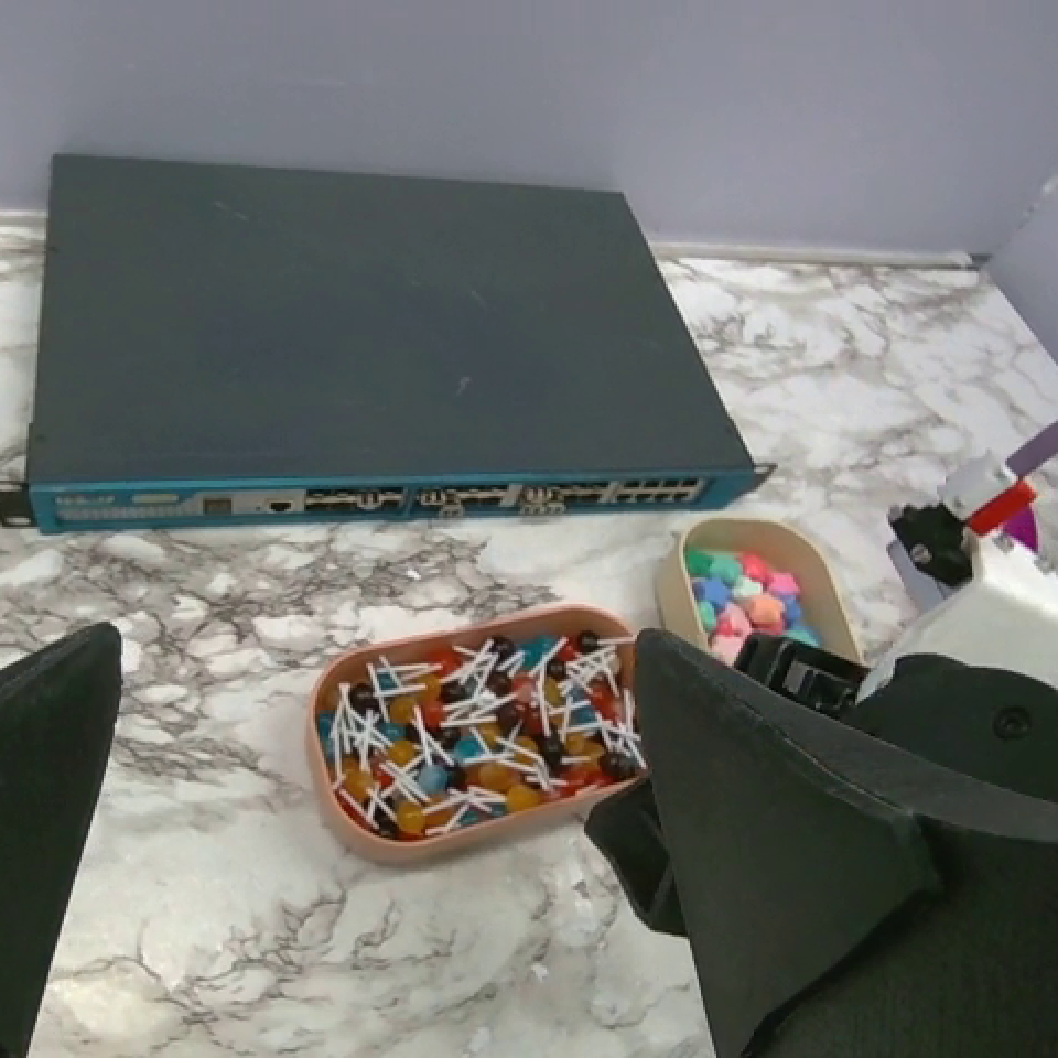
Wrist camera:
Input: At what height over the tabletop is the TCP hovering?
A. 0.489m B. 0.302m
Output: B.
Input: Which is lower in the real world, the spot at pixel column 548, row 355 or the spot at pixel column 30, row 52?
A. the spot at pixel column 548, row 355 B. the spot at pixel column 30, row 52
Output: A.
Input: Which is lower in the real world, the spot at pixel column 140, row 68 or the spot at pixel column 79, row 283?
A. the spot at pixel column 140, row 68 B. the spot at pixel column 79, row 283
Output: B.
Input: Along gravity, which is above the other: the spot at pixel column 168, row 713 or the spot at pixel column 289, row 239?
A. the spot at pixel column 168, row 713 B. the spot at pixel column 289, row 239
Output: B.
